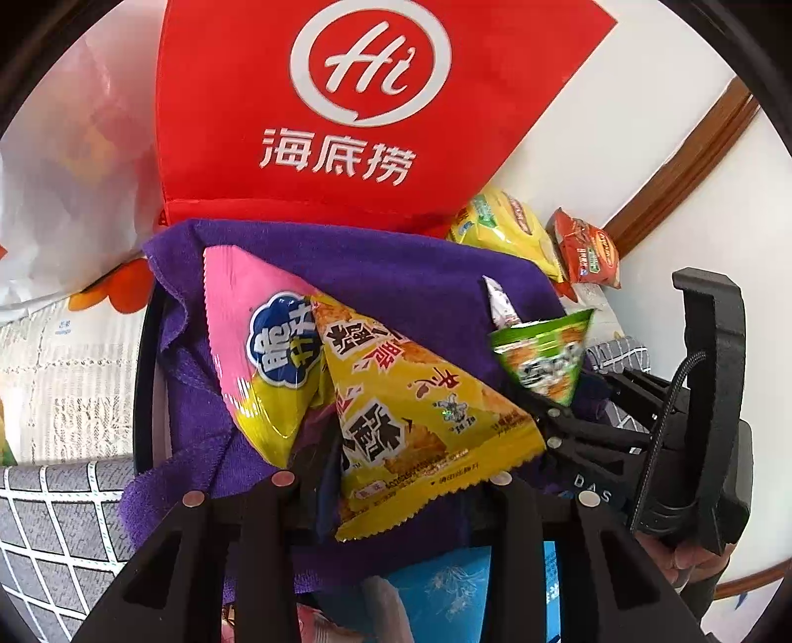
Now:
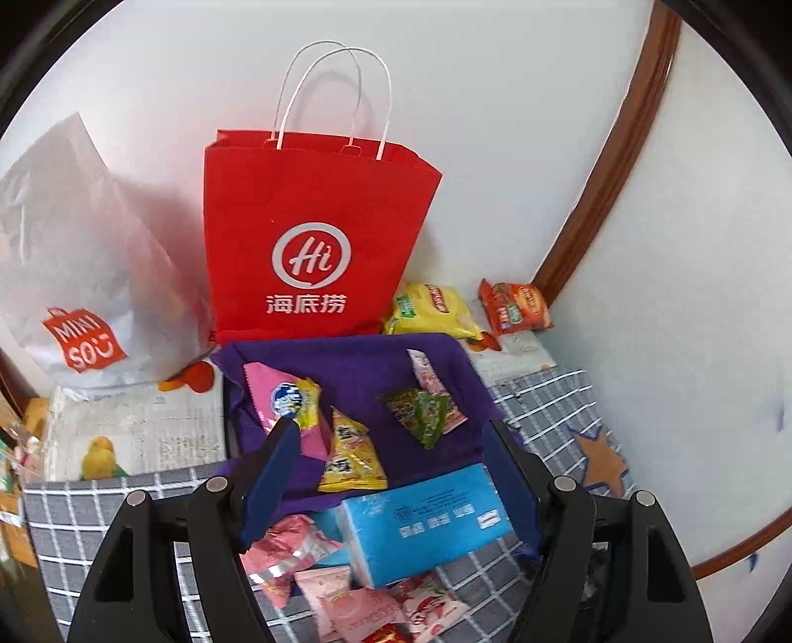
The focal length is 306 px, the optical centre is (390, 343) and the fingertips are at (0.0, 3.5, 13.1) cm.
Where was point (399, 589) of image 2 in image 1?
out of view
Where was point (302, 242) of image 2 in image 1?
[361, 29]
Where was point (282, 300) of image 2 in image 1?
[294, 143]
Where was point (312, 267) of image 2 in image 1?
[369, 82]
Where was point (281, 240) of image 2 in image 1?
[320, 17]
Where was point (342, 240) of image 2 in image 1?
[438, 41]
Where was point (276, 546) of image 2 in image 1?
out of view
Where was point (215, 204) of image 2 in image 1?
out of view
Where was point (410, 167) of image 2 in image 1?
out of view
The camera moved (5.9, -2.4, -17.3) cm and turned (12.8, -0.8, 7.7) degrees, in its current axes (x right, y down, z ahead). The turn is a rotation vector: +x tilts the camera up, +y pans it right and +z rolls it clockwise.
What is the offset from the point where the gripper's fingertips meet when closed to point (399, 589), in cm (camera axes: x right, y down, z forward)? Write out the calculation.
Match in image 1: out of view, so can't triangulate
Estimated depth ≈ 22.4 cm
Right of the camera ≈ 0.9 cm
Down from the camera ≈ 23.7 cm
Offset = (right, down, depth) − fingertips = (0.9, 23.7, 22.4) − (0.0, 3.5, 13.1) = (0.9, 20.2, 9.3) cm
Between the fingers? no
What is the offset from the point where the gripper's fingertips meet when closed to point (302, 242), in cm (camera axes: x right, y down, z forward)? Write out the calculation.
Match in image 1: (361, 29)
Lens distortion: too large to triangulate
Estimated depth ≈ 29.0 cm
Right of the camera ≈ -9.0 cm
Down from the camera ≈ -10.3 cm
Offset = (right, down, depth) − fingertips = (-9.0, -10.3, 29.0) − (0.0, 3.5, 13.1) = (-9.0, -13.8, 15.9) cm
Between the fingers? no
